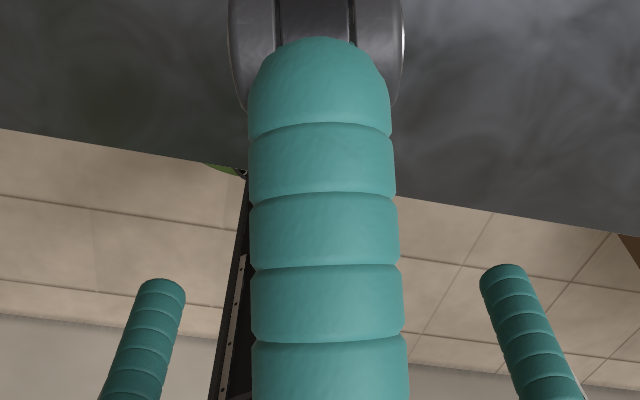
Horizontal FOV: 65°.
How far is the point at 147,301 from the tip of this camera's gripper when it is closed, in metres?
0.056

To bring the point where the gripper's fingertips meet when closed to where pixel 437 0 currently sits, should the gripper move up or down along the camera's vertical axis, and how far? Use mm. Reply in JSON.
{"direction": "up", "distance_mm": 119}

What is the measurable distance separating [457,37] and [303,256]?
0.302 metres

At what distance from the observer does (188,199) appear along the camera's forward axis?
1.508 meters

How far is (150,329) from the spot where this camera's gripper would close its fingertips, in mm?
57

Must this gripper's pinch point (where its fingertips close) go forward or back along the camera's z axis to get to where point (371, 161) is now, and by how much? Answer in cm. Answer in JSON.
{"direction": "back", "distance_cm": 9.0}

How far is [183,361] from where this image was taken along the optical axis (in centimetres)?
187.1

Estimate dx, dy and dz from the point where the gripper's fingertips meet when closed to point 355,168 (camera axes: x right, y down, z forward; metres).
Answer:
(0.001, -0.005, -0.091)

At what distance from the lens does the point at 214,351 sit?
1.929 m

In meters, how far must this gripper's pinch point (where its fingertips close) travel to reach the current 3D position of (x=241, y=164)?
0.249

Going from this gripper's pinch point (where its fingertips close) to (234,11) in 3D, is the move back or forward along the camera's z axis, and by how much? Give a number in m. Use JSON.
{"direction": "back", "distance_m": 0.087}

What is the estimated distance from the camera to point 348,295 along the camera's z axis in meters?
0.040

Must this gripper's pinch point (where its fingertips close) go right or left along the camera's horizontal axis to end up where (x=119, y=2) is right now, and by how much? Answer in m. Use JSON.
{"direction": "left", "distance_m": 0.119}

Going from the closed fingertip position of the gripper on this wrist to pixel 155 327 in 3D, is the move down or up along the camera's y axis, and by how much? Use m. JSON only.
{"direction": "down", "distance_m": 0.032}

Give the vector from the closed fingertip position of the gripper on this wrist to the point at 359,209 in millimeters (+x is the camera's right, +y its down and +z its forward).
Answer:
(1, -1, -91)

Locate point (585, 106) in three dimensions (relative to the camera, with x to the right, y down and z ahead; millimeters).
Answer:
(179, -63, 343)

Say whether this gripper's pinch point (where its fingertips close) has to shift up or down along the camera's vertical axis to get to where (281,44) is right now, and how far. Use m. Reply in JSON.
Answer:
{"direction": "up", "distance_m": 0.016}

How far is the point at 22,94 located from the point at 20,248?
1533 millimetres

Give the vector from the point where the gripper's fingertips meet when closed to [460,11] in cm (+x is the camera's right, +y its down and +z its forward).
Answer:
(8.1, -11.4, 16.8)

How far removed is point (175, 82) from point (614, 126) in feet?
0.988
